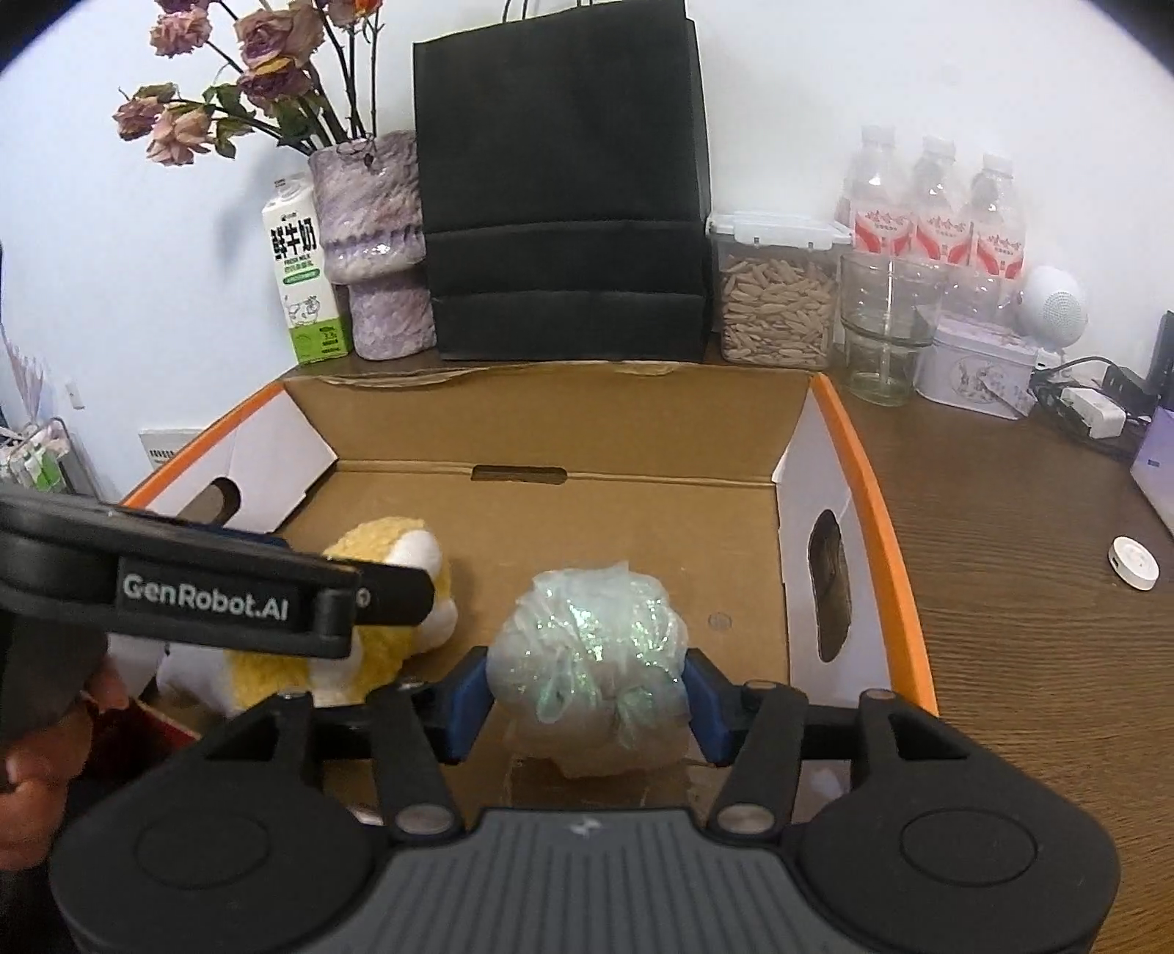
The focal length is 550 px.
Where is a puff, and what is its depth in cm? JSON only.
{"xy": [591, 660], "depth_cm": 12.8}
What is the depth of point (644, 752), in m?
0.13
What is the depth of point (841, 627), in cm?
16.5
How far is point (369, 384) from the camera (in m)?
0.31
